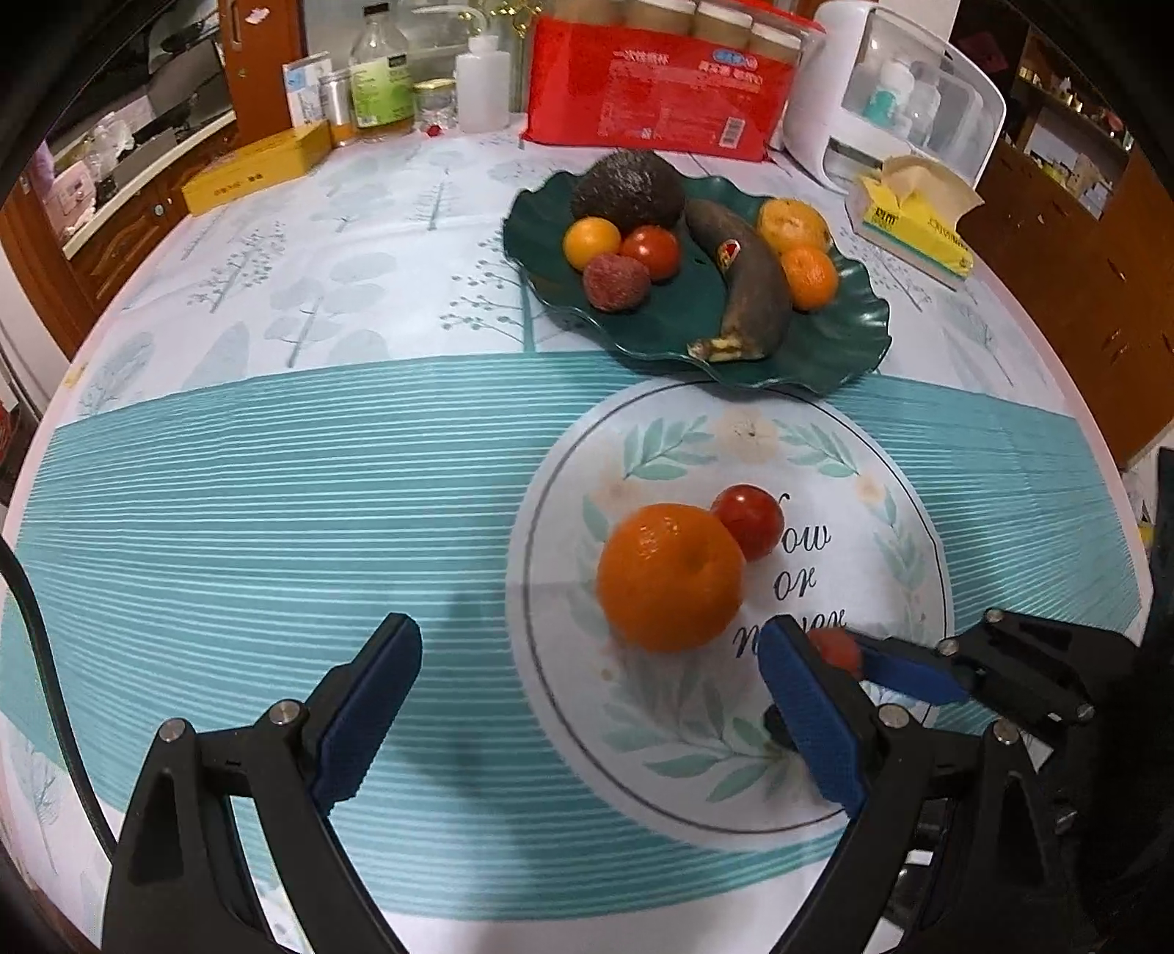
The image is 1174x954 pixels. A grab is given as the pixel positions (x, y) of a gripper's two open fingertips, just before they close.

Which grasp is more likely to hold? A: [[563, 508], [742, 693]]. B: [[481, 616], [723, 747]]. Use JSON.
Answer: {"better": "A", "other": "misses"}

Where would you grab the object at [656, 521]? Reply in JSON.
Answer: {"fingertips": [[583, 528], [735, 657]]}

